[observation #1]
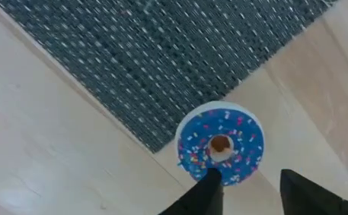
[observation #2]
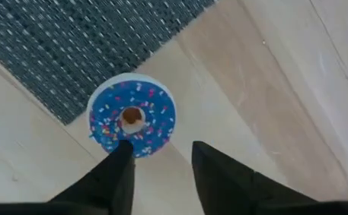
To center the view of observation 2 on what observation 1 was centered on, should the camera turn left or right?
Left
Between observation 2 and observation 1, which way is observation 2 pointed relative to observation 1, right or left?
Right
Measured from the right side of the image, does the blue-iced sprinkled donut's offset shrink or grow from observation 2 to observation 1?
Shrink
